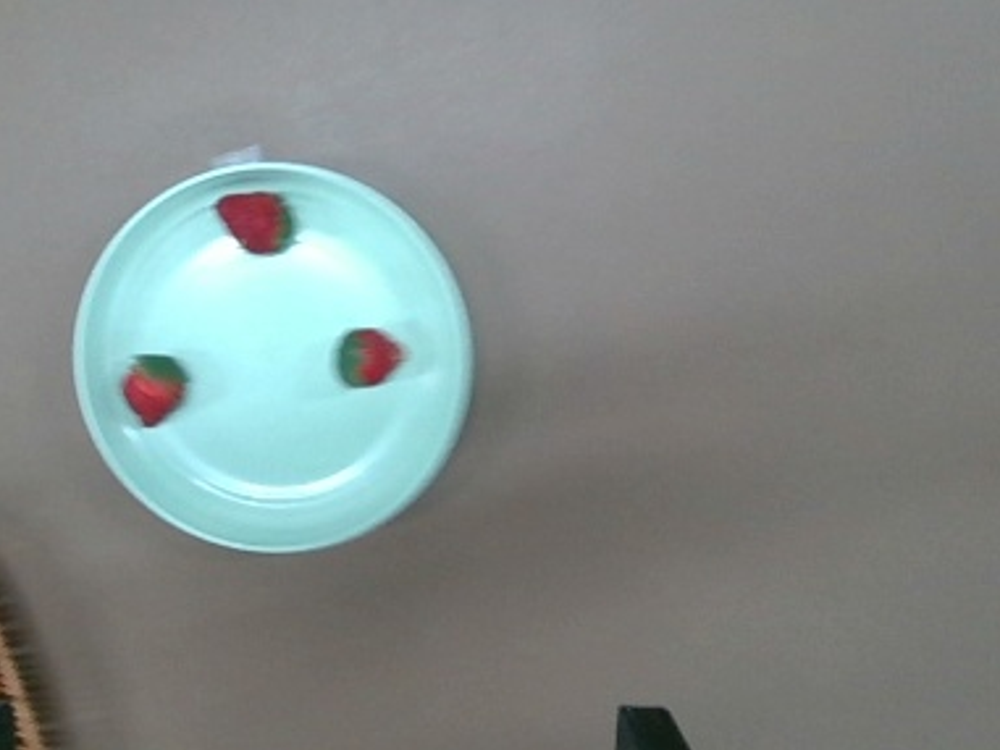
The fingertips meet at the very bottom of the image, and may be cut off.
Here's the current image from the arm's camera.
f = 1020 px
> The strawberry at pixel [255, 216]: offset from the fingertips, in the hand frame?
5.3 centimeters to the left / 9.5 centimeters up / 34.6 centimeters forward.
> To center the gripper on the plate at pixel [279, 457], go left or right?
Left.
